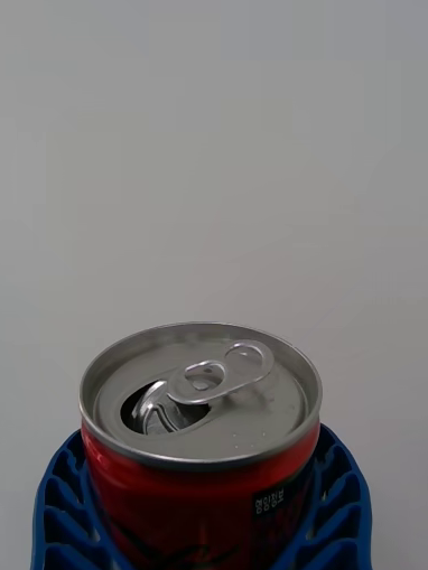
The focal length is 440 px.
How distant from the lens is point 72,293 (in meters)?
0.307

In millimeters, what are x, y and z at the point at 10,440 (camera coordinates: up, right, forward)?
(-141, -185, 394)

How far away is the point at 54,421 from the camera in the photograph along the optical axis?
0.347m

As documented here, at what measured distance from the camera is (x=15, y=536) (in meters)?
0.428

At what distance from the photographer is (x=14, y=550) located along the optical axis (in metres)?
0.434

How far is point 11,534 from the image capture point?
0.430m

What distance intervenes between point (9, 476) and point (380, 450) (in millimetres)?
353

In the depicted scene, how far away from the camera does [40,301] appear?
1.082ft

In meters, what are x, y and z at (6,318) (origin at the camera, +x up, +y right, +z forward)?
(-0.028, -0.174, 0.362)

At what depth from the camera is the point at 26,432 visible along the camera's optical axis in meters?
0.375

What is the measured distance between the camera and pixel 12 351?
36.4cm

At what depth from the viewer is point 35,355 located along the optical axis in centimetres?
34.7

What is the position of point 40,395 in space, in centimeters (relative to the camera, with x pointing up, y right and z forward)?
(-9.0, -14.0, 35.2)
